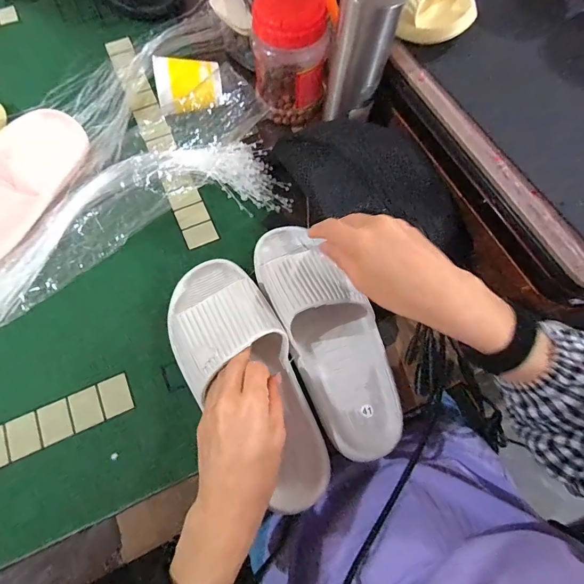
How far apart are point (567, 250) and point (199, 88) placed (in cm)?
45.7

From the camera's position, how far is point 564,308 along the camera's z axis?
370 millimetres

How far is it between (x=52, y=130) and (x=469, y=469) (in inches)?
25.33

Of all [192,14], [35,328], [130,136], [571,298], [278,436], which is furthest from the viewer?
[192,14]

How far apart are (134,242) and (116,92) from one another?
25.7cm

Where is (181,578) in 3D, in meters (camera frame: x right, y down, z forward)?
(-0.077, 0.202, 0.264)

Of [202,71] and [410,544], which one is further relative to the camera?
[202,71]

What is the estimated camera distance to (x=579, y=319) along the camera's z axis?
36.6 centimetres

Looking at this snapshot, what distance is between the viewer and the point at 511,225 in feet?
1.249

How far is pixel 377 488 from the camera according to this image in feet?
1.274

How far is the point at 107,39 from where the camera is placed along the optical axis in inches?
24.10

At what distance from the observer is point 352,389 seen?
384mm

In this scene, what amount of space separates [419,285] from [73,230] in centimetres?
40.0

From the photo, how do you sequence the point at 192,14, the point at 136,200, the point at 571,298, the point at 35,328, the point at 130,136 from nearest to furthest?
1. the point at 571,298
2. the point at 35,328
3. the point at 136,200
4. the point at 130,136
5. the point at 192,14

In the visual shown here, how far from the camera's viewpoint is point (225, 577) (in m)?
0.261

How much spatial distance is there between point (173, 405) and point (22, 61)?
66.4cm

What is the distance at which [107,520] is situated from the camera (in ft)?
1.157

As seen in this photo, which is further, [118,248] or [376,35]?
[118,248]

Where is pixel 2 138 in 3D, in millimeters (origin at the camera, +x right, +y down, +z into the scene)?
(-339, -179, 439)

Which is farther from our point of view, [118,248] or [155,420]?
[118,248]

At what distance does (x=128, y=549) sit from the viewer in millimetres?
344

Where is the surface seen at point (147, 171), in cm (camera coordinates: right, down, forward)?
(-18.0, -15.0, 46.7)

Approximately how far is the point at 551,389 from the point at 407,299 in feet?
0.414
